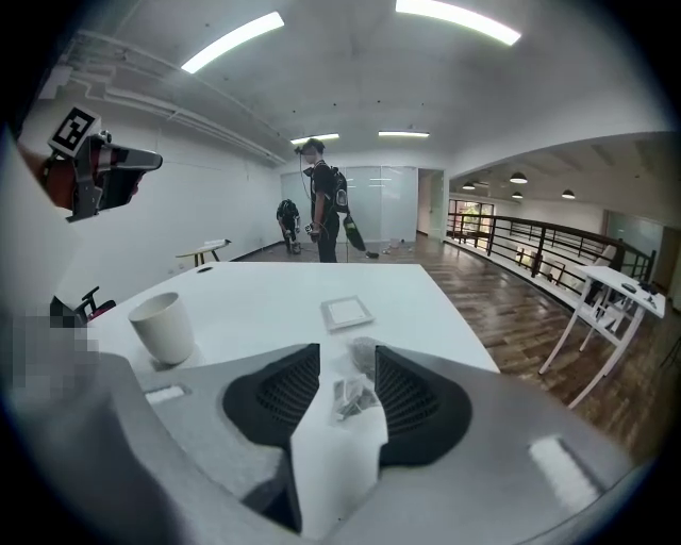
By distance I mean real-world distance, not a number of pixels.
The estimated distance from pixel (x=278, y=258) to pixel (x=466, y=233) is 4.96 m.
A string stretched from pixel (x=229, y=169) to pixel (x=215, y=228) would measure 1.29 m.
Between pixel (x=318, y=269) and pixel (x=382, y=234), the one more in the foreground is pixel (x=318, y=269).
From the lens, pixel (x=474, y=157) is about 2.52 m away.
